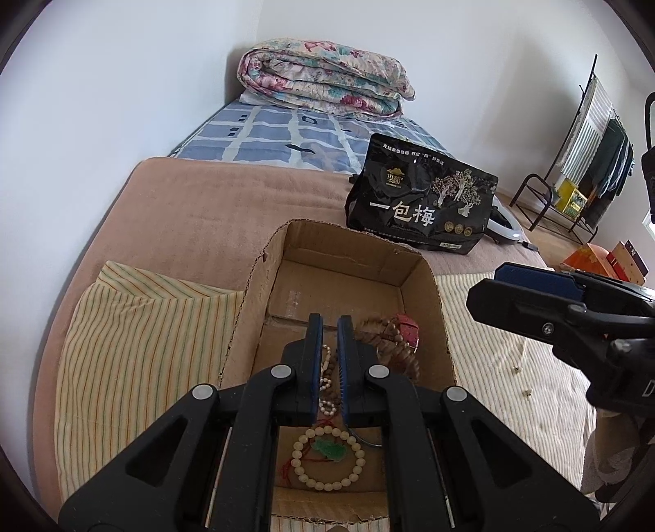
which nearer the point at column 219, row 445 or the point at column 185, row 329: point at column 219, row 445
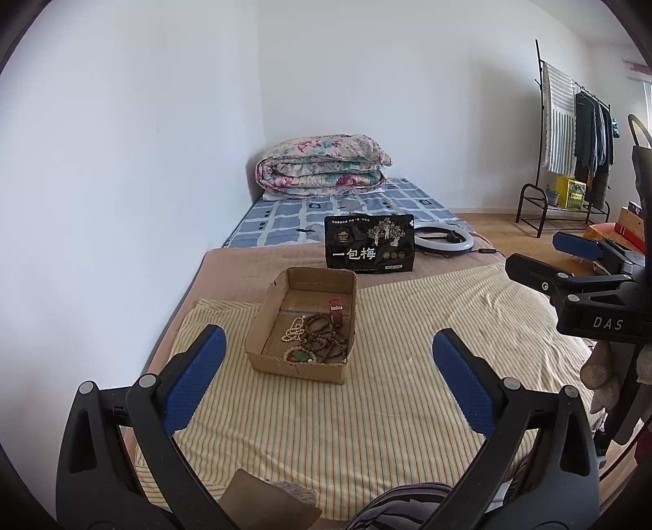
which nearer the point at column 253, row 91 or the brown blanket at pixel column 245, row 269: brown blanket at pixel column 245, row 269
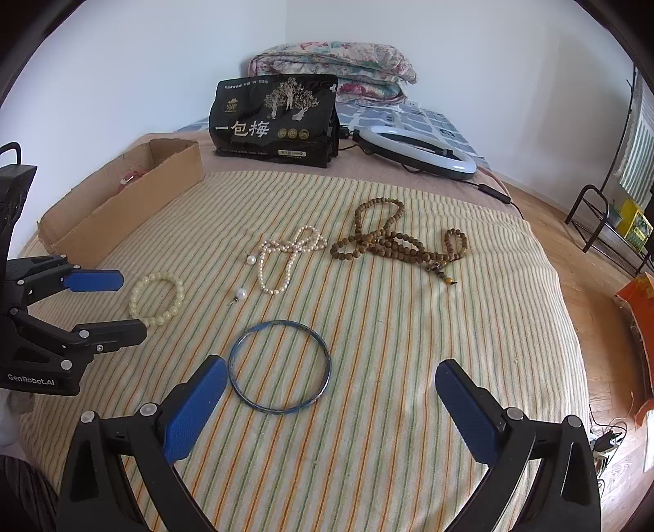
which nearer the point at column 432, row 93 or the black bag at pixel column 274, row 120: black bag at pixel column 274, row 120
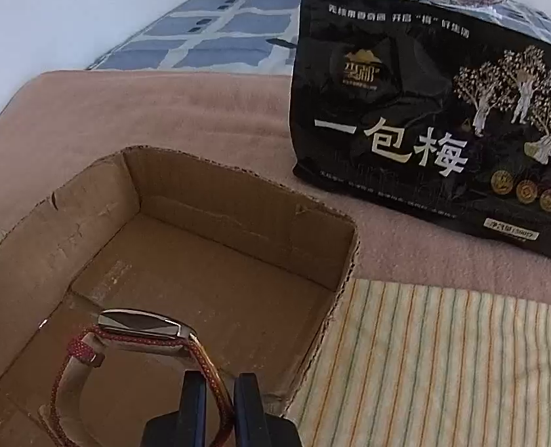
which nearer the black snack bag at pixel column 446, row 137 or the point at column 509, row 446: point at column 509, row 446
